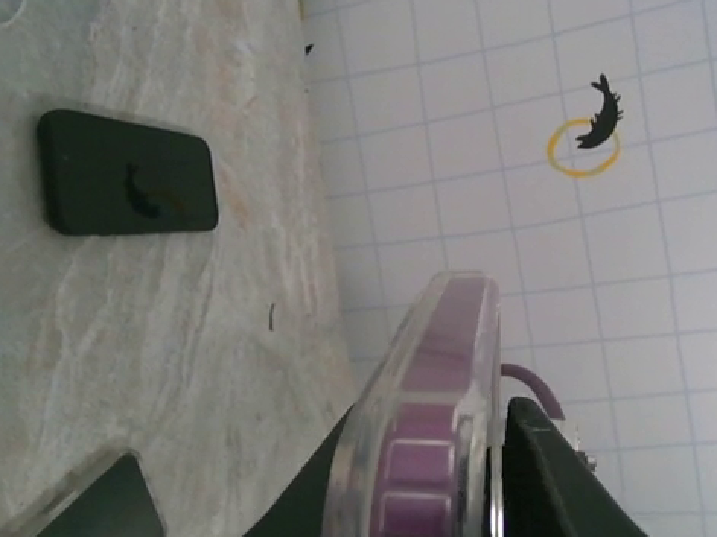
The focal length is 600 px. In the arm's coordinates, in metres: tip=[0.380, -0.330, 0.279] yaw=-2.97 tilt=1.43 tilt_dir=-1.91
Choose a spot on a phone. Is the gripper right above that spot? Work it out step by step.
Phone: at (119, 177)
Spot straight below the gripper: left of the picture
Offset right in the picture ≈ 0.136 m
Offset up in the picture ≈ 0.206 m
Picture right, in the arm's axes = (cos(yaw), sin(yaw)) = (cos(-2.97), sin(-2.97)) = (-0.985, -0.171)
Picture up, in the arm's axes = (-sin(yaw), cos(yaw)) = (0.171, -0.985)
Move = offset right × picture right + offset up × picture up = 0.136 × (-0.985, -0.171) + 0.206 × (0.171, -0.985) = (-0.099, -0.226) m
New position = tip + move = (0.380, -0.330) + (-0.099, -0.226) = (0.281, -0.556) m
Distance to move = √((-0.099)² + (-0.226)²) = 0.247 m
Lined up (within 0.02 m)? 0.247 ≥ 0.02, so no
